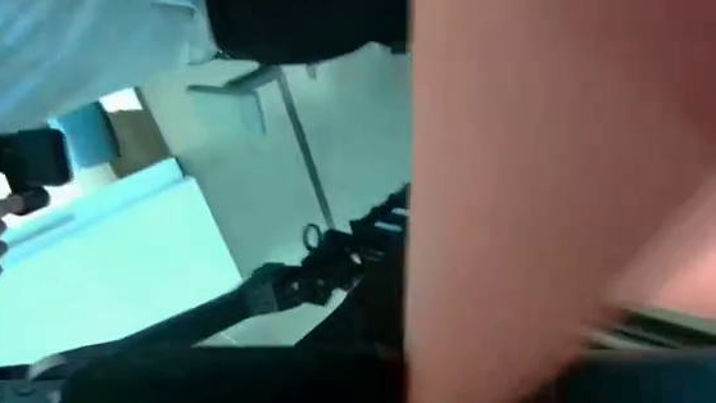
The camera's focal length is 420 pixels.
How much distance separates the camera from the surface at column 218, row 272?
about 2.58 m
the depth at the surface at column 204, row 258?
about 2.49 m
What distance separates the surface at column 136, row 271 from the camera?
about 2.23 m
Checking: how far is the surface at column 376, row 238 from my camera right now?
about 0.58 m
